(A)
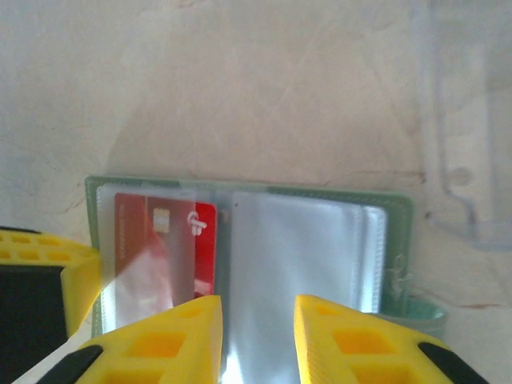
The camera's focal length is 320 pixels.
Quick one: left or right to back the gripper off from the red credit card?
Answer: Right
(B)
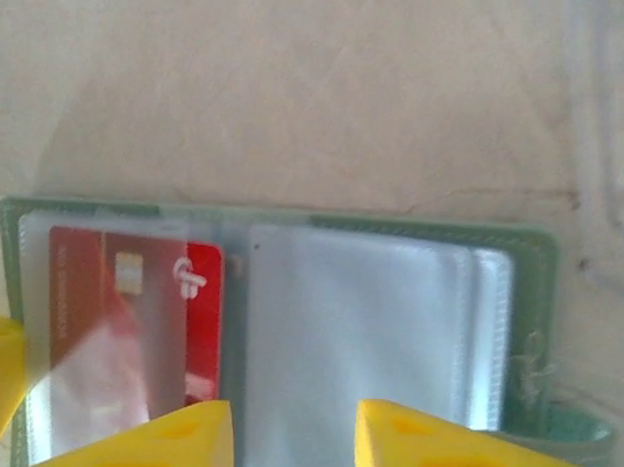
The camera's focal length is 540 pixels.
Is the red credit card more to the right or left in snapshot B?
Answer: Left
